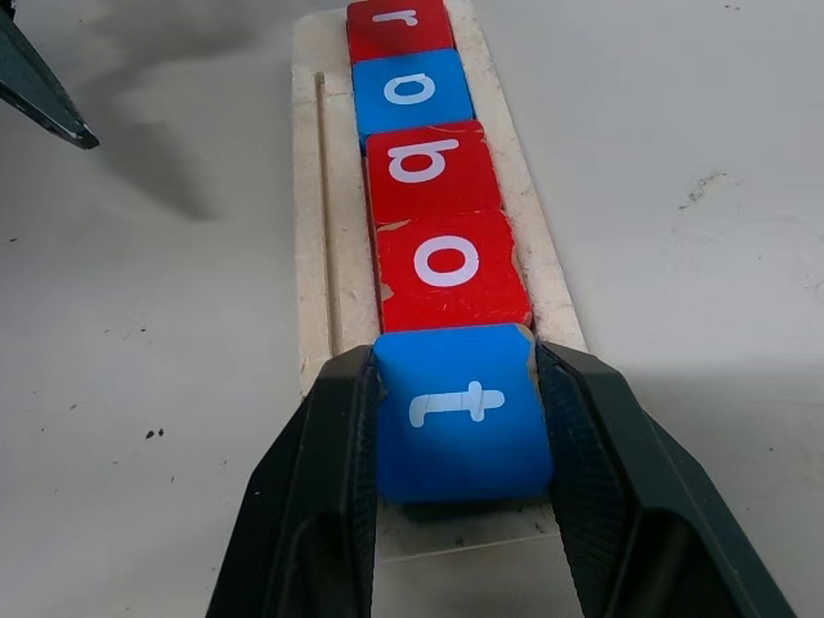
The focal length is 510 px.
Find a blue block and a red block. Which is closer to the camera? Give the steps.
Blue block: at (470, 440), depth ≈ 8.5 cm
Red block: at (447, 269), depth ≈ 11.0 cm
Depths: 8.5 < 11.0
Closer: blue block
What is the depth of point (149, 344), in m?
0.122
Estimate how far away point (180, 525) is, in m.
0.101
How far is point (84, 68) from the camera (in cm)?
18.1
